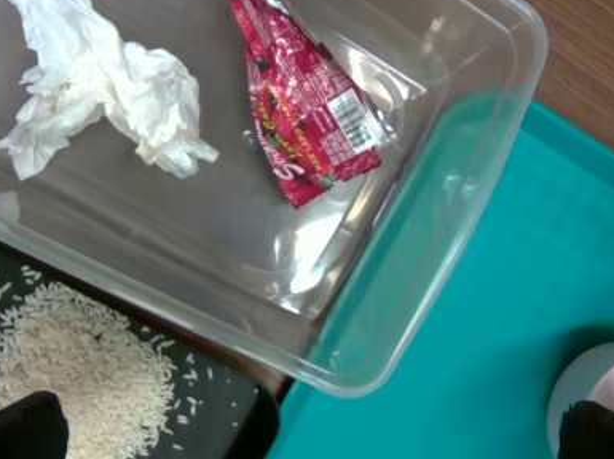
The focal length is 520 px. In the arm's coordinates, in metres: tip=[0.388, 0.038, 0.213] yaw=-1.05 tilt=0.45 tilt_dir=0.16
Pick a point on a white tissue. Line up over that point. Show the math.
White tissue: at (96, 78)
Spot straight below the gripper: (250, 281)
Error right in the image: about -0.076 m
Error up in the image: about 0.102 m
Image right, in the arm's axes = (cos(yaw), sin(yaw)) = (cos(-1.05), sin(-1.05)) = (0.498, -0.867)
Image up, in the arm's axes = (-sin(yaw), cos(yaw)) = (0.867, 0.498)
Move = error right * image right + error up * image up = -0.076 * (0.498, -0.867) + 0.102 * (0.867, 0.498) = (0.051, 0.117) m
Target = tip + move = (0.388, 0.038) + (0.051, 0.117) = (0.439, 0.155) m
Length of the move = sqrt(0.051^2 + 0.117^2) = 0.128 m
Lined up before the move (within 0.02 m)? 0.128 >= 0.02, so no
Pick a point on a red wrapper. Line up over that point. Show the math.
Red wrapper: at (319, 131)
Spot straight below the gripper: (250, 281)
Error right in the image: about 0.035 m
Error up in the image: about 0.086 m
Image right, in the arm's axes = (cos(yaw), sin(yaw)) = (cos(-1.05), sin(-1.05)) = (0.498, -0.867)
Image up, in the arm's axes = (-sin(yaw), cos(yaw)) = (0.867, 0.498)
Move = error right * image right + error up * image up = 0.035 * (0.498, -0.867) + 0.086 * (0.867, 0.498) = (0.092, 0.012) m
Target = tip + move = (0.388, 0.038) + (0.092, 0.012) = (0.480, 0.050) m
Length of the move = sqrt(0.092^2 + 0.012^2) = 0.093 m
Lined up before the move (within 0.02 m)? 0.093 >= 0.02, so no
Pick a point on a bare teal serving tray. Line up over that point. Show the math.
Bare teal serving tray: at (598, 263)
Spot straight below the gripper: (250, 281)
Error right in the image: about 0.233 m
Error up in the image: about 0.010 m
Image right, in the arm's axes = (cos(yaw), sin(yaw)) = (cos(-1.05), sin(-1.05)) = (0.498, -0.867)
Image up, in the arm's axes = (-sin(yaw), cos(yaw)) = (0.867, 0.498)
Move = error right * image right + error up * image up = 0.233 * (0.498, -0.867) + 0.010 * (0.867, 0.498) = (0.125, -0.197) m
Target = tip + move = (0.388, 0.038) + (0.125, -0.197) = (0.513, -0.159) m
Length of the move = sqrt(0.125^2 + (-0.197)^2) = 0.233 m
Lined up before the move (within 0.02 m)? 0.233 >= 0.02, so no
